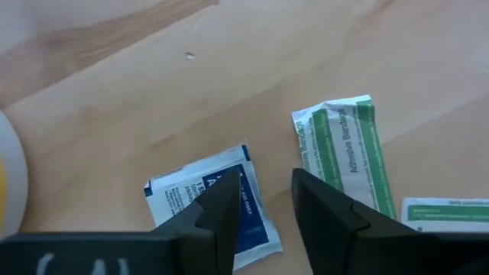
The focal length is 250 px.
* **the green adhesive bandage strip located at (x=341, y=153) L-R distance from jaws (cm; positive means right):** 3
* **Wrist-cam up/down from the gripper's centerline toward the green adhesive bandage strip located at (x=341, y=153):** up
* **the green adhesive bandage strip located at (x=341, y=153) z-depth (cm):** 11
